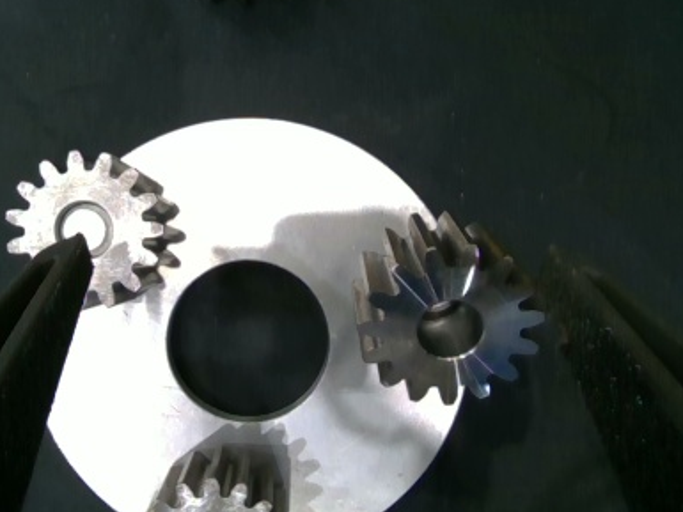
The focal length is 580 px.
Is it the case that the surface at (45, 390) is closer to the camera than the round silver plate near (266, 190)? Yep.
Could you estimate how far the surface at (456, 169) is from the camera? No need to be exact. Roughly 19 centimeters.
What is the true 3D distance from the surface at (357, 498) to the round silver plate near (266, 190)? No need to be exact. Roughly 10 centimeters.
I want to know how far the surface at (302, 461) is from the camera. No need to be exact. Roughly 18 centimeters.
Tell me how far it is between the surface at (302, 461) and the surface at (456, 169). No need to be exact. Roughly 10 centimeters.
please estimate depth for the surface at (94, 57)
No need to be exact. Roughly 18 centimeters.
